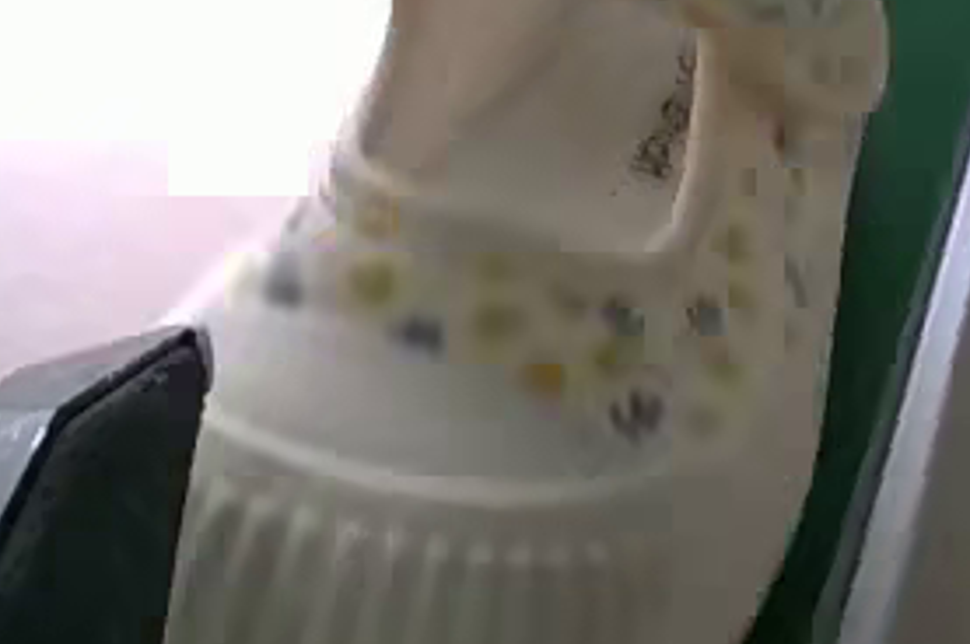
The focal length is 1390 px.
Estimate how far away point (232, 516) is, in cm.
12.1
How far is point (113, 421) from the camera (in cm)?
8.4
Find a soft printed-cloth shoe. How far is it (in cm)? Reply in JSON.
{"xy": [509, 432], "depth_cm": 13.0}
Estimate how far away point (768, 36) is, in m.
0.15
